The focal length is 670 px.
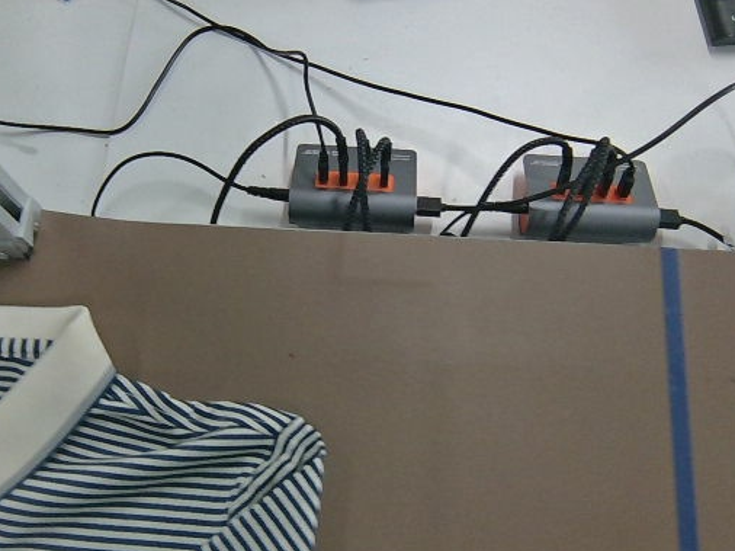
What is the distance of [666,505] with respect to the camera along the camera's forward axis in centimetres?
35.5

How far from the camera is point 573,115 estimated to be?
0.564 meters

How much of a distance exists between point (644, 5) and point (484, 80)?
0.546 ft

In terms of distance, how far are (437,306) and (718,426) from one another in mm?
164

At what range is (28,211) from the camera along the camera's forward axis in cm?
37.2

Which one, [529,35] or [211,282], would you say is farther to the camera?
[529,35]

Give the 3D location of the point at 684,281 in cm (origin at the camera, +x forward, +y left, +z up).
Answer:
(40.0, -18.5, -0.4)

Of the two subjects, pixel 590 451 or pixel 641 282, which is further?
pixel 641 282

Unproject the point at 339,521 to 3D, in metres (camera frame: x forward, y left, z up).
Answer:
(0.346, 0.015, -0.128)

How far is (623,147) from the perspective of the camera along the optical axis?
0.554 metres

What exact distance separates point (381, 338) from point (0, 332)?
0.210m

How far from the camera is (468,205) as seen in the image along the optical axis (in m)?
0.501

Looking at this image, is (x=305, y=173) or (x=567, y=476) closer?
(x=567, y=476)

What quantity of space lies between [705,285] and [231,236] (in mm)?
279

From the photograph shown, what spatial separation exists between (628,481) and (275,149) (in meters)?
0.352

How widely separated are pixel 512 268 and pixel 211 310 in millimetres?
177

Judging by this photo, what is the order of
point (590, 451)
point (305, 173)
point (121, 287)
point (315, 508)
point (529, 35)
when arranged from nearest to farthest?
point (315, 508), point (590, 451), point (121, 287), point (305, 173), point (529, 35)

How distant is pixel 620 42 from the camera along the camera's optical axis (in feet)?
1.946

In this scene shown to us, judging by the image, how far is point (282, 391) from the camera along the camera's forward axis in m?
0.369

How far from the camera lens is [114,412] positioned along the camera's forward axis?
348mm

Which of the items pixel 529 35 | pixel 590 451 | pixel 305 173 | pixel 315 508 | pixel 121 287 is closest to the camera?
pixel 315 508

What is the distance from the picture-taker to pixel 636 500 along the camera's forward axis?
0.355 m

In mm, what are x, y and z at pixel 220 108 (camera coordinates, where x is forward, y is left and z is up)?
(556, 122, 138)
